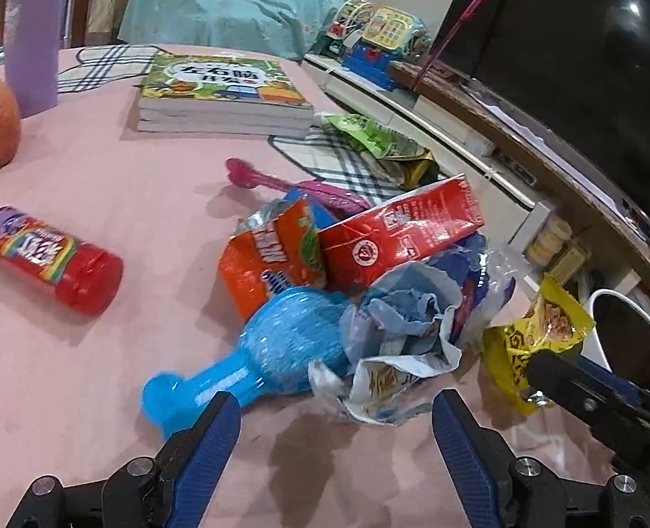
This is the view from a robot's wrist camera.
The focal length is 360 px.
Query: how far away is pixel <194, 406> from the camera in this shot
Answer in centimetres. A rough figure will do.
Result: 11 cm
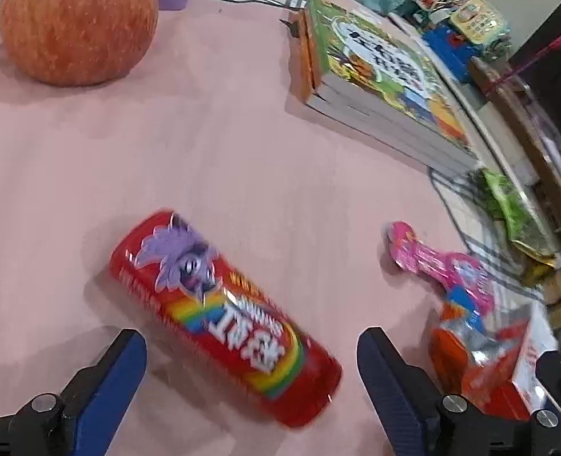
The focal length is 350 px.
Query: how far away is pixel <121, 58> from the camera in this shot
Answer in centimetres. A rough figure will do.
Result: 16 cm
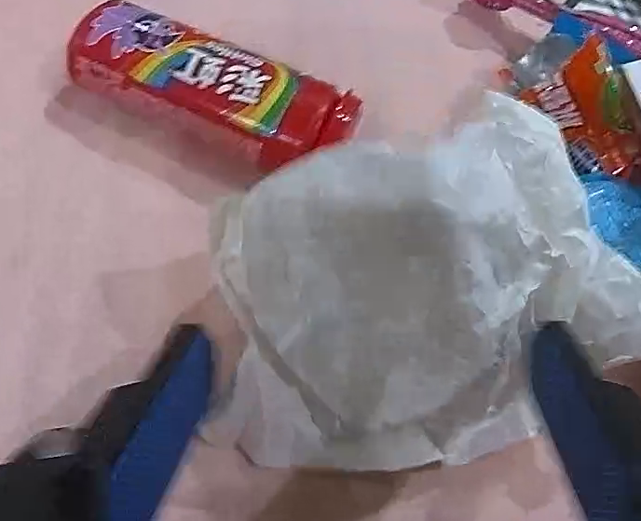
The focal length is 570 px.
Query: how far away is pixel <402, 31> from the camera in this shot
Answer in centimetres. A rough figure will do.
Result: 21 cm
